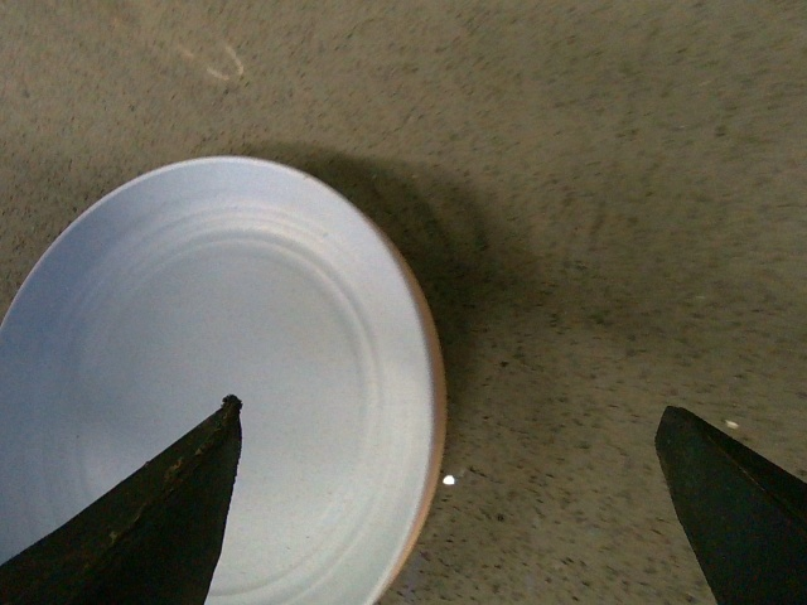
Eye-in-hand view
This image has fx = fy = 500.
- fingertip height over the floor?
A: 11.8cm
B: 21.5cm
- A: 11.8cm
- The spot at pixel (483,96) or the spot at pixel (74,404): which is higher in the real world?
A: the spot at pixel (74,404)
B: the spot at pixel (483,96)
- A: the spot at pixel (74,404)
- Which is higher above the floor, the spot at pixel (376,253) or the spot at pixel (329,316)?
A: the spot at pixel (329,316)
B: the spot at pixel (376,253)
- B: the spot at pixel (376,253)
